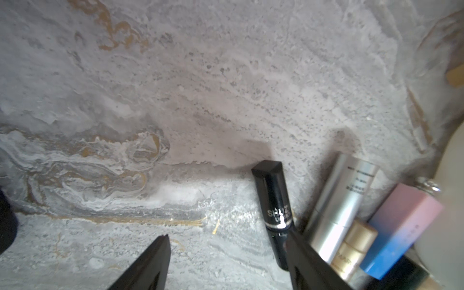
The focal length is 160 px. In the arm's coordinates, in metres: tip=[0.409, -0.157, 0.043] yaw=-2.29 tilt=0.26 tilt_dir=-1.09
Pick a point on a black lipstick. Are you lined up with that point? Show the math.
Black lipstick: pixel (273, 201)
Going straight down, the gripper lands at: (224, 212)
Error right in the image ≈ 0.030 m
Error up in the image ≈ 0.018 m
Image right, in the arm's axes = (cos(yaw), sin(yaw)) = (cos(-2.29), sin(-2.29)) = (-0.659, -0.752)
Image up, in the arm's axes = (-sin(yaw), cos(yaw)) = (0.752, -0.659)
Move = error right · image right + error up · image up = 0.030 · (-0.659, -0.752) + 0.018 · (0.752, -0.659) = (-0.006, -0.034) m
Target = tip + move = (0.409, -0.157) + (-0.006, -0.034) = (0.403, -0.191) m
Length of the move = √((-0.006)² + (-0.034)²) = 0.035 m
Lined up (within 0.02 m)? 0.035 ≥ 0.02, so no
